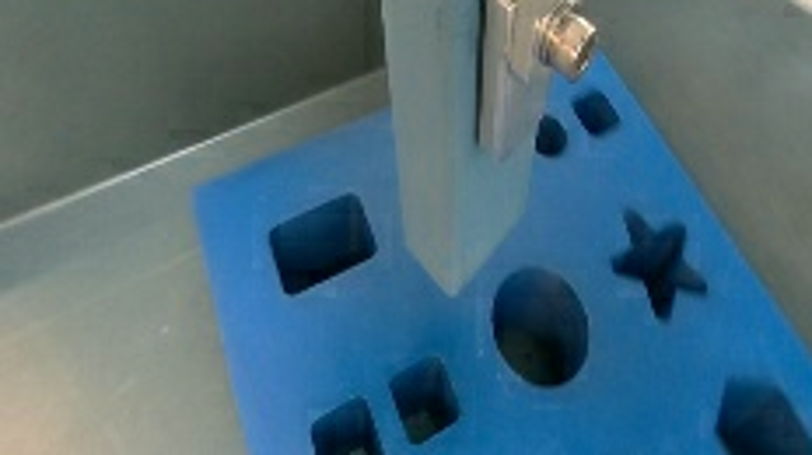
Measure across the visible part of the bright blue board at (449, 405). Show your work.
Real size: about 23.5 cm
Edge pixels: (251, 450), (790, 328)
Apparent size = sqrt((790 - 251)^2 + (450 - 328)^2) = 553 px
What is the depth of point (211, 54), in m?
0.30
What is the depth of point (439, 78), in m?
0.13
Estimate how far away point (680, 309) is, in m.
0.25
